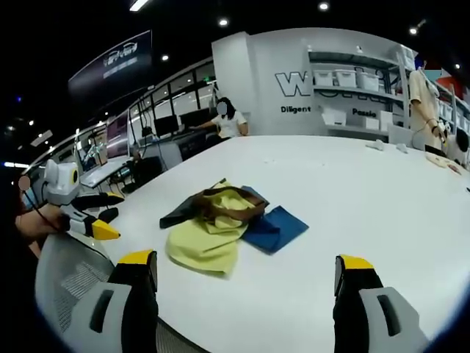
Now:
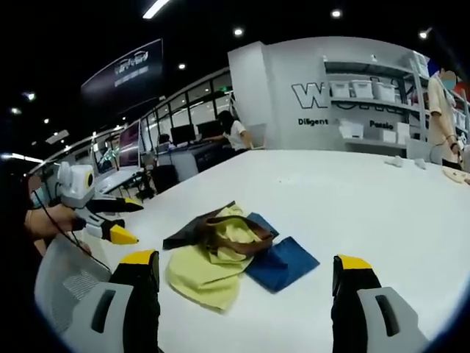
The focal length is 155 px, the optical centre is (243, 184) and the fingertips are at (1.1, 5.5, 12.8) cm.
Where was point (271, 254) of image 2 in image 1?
[264, 221]
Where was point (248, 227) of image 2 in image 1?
[242, 197]
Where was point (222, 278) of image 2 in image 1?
[221, 245]
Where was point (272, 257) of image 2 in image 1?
[265, 223]
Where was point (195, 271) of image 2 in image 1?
[195, 240]
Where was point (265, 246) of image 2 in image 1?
[258, 213]
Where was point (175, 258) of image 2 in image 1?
[174, 231]
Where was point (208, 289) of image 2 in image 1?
[209, 256]
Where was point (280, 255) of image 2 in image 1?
[272, 221]
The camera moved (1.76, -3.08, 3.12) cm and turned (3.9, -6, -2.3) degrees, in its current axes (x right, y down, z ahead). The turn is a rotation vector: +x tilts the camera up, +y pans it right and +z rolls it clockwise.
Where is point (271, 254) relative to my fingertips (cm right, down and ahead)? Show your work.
Match in image 1: (264, 221)
Lens distortion: too large to triangulate
Depth by eye ≈ 25.0 cm
Right of the camera ≈ 4.8 cm
Down from the camera ≈ 12.4 cm
From the fingertips = (right, down, depth) − fingertips = (4.8, 12.4, 25.0) − (1.1, 5.5, 12.8) = (3.7, 6.9, 12.2) cm
If I closed now, would that point be between the fingertips? no
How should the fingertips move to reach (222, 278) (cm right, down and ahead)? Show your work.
Match in image 1: (221, 245)
Lens distortion: too large to triangulate
Depth by eye ≈ 21.9 cm
Right of the camera ≈ -3.5 cm
Down from the camera ≈ 15.4 cm
From the fingertips = (right, down, depth) − fingertips = (-3.5, 15.4, 21.9) − (1.1, 5.5, 12.8) = (-4.6, 9.9, 9.1) cm
If I closed now, would that point be between the fingertips? no
